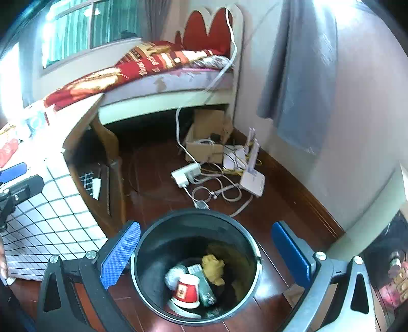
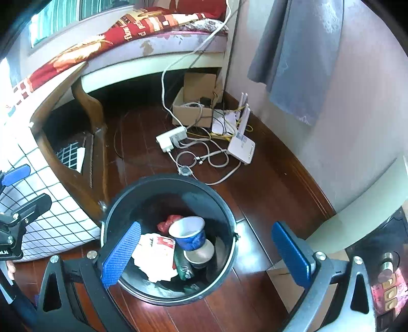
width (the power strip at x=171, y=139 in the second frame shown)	8.4 centimeters
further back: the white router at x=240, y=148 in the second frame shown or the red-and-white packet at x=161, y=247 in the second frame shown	The white router
